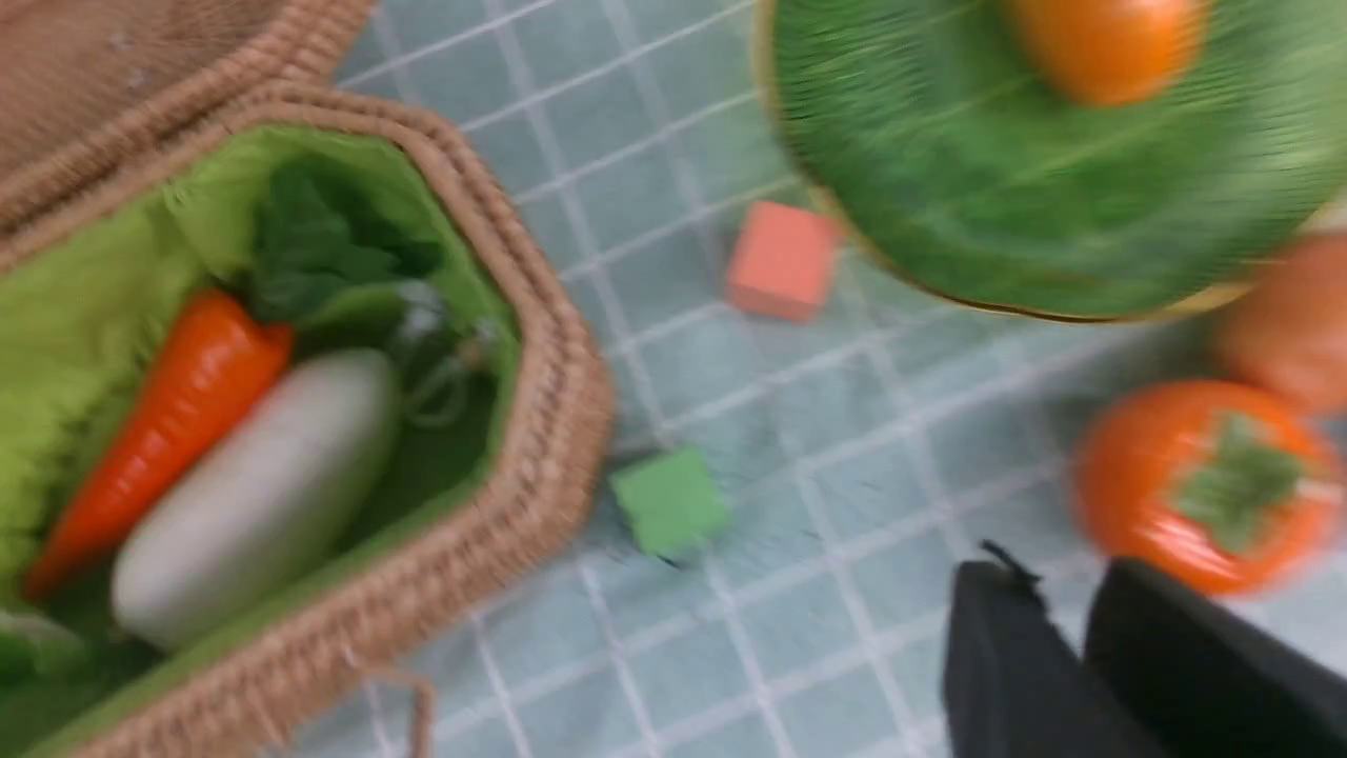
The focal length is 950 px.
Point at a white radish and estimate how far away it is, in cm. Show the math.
Location: (252, 494)
Edges: (211, 450), (317, 555)
Size in the image = √((317 − 211)² + (555 − 450)²) = 149 px
Real size ≈ 5.5 cm
Distance = focal length × real size ÷ size in the image = 950 × 5.5 ÷ 149 = 35.1 cm
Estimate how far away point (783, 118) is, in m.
0.404
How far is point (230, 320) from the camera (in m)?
0.356
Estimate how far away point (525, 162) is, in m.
0.442
